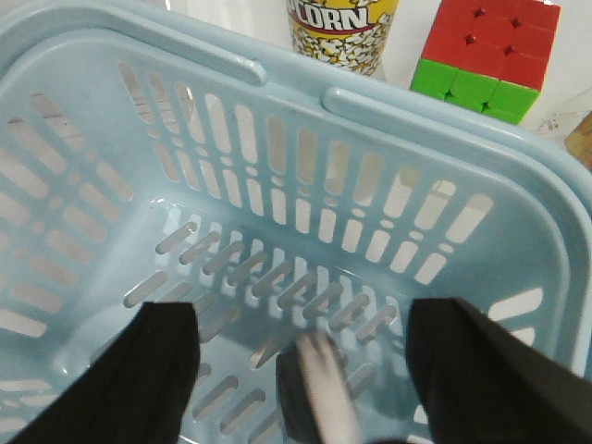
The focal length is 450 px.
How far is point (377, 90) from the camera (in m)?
0.21
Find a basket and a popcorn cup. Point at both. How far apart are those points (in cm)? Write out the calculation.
Basket: at (188, 161), depth ~ 33.1 cm
Popcorn cup: at (342, 32), depth ~ 35.9 cm
Offset in the image plane ~ 15.5 cm
Depth offset = 35.9 - 33.1 = 2.8 cm
Straight-line distance = sqrt(offset in the image plane**2 + depth offset**2) = sqrt(15.5**2 + 2.8**2) = 15.8 cm
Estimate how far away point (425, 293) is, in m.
0.34
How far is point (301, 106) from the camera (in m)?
0.23
